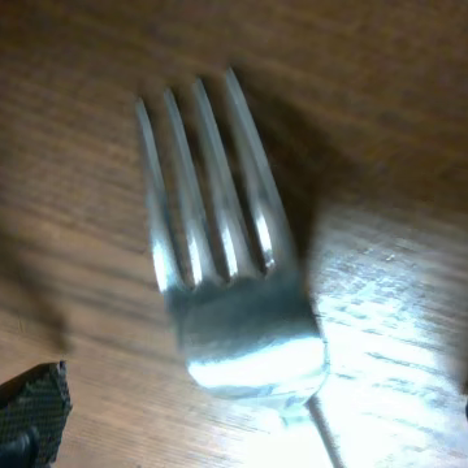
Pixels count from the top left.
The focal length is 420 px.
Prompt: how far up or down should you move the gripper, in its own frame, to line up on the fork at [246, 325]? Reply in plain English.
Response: It's 1.8 cm up.

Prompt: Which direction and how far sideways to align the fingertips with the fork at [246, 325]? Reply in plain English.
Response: My estimate is 0.3 cm left.

